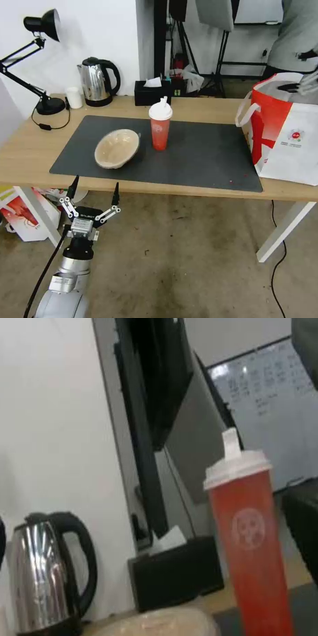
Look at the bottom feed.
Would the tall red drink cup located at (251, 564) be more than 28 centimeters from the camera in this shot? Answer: yes
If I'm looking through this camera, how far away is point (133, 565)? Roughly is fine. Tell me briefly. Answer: 76 centimeters.
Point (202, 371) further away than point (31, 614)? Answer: yes
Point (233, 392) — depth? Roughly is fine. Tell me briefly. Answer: 297 centimeters.
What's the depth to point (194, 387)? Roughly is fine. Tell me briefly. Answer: Looks like 186 centimeters.
